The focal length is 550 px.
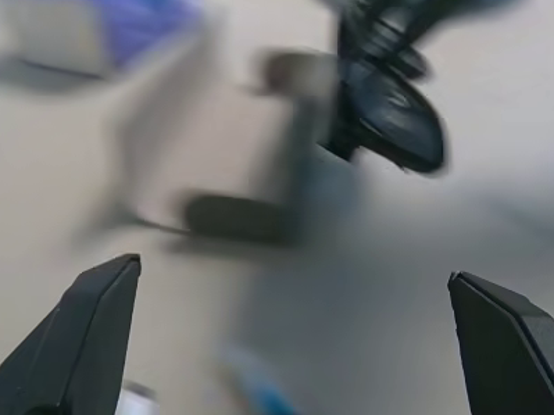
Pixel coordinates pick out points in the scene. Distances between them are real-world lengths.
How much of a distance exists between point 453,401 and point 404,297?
0.053 meters

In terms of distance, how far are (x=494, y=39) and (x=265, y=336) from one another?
325 mm

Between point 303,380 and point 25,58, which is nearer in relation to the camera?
point 303,380

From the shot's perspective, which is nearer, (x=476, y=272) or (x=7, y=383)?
(x=7, y=383)

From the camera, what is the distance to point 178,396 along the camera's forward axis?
0.209 m

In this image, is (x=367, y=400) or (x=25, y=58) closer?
(x=367, y=400)

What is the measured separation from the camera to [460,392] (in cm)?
20.8

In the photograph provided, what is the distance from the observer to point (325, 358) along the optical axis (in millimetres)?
221

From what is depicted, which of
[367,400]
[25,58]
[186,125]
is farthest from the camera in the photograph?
[25,58]

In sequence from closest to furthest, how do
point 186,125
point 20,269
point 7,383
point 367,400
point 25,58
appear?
point 7,383, point 367,400, point 20,269, point 186,125, point 25,58

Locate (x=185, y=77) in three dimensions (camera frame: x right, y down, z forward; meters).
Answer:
(-0.055, -0.077, 0.329)

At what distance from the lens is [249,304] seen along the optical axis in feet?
0.803

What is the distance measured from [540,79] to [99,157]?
0.300 m

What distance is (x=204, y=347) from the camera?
0.745 ft

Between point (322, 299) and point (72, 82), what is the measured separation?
0.276 metres

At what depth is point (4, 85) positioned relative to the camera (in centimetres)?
41.4

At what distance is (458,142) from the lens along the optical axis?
13.25 inches

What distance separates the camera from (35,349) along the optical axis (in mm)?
86

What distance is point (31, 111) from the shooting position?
15.06 inches

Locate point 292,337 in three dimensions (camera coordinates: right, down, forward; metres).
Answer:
(0.006, 0.056, 0.230)

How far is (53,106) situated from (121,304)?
31.5 centimetres

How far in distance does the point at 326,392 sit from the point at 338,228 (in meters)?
0.095

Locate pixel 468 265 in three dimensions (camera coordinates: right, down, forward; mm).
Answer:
(89, 28, 259)
